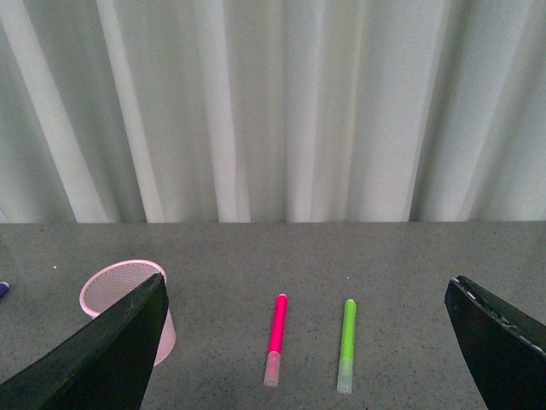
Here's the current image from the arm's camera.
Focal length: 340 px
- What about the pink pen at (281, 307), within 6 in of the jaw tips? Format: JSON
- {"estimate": false}
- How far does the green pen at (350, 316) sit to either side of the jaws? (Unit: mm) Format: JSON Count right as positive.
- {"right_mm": 93}
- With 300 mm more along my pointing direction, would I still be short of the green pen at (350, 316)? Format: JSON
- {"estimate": false}
